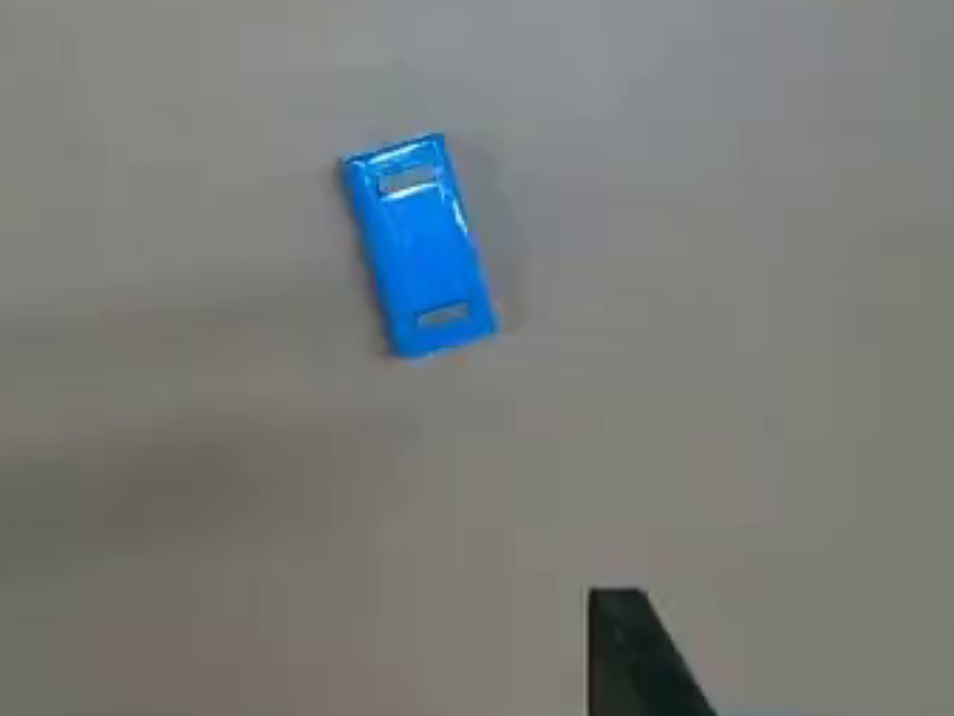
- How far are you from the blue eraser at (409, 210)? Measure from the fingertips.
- 0.410 m
